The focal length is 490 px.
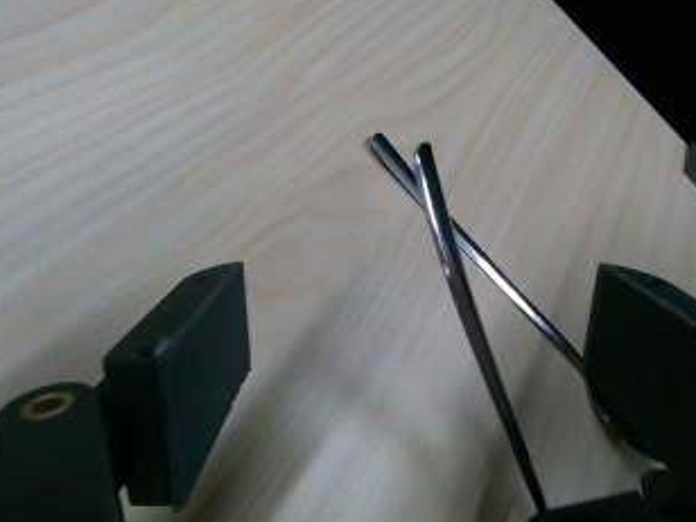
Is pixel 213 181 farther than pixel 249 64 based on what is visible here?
No

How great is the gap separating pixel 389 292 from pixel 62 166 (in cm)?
10.8

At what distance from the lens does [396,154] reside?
203mm

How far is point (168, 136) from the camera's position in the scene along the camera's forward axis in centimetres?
16.2

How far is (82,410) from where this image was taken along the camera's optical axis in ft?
0.209

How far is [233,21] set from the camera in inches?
7.69

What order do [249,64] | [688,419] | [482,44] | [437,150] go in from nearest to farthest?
[688,419] < [249,64] < [437,150] < [482,44]

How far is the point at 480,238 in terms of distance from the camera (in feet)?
0.684

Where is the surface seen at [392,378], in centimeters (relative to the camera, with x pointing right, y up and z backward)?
(1.5, -3.9, -16.2)

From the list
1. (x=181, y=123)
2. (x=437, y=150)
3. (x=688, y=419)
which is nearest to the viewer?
(x=688, y=419)

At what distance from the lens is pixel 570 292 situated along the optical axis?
221 millimetres

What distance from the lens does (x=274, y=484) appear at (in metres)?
0.133

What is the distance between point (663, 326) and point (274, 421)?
0.335ft

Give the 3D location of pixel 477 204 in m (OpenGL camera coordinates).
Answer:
(0.058, 0.025, -0.217)

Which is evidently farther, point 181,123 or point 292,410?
point 181,123

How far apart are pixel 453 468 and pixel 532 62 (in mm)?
245

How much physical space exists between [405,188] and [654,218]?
7.14 inches

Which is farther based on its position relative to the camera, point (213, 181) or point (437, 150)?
point (437, 150)

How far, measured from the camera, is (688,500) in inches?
3.42

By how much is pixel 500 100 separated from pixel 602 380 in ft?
0.664

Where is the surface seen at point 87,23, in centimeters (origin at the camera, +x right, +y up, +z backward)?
(-8.5, 7.8, -16.5)

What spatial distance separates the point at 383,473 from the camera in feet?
0.485

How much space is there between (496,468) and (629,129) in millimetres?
258
